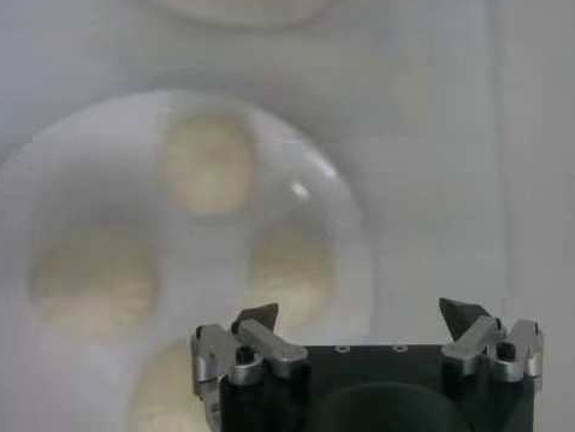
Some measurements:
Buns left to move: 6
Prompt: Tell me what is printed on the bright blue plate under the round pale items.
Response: The plate is white, not blue, and no print is visible.

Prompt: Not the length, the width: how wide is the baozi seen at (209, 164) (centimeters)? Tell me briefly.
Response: Best guess: 7.5 cm.

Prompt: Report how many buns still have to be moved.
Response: 6 buns

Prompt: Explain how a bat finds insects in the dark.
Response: Many bats make high-pitched calls and listen for the echoes that bounce off insects.

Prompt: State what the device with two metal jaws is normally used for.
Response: It is used for grasping and moving objects.

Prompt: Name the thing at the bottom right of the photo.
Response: A black and silver robot gripper

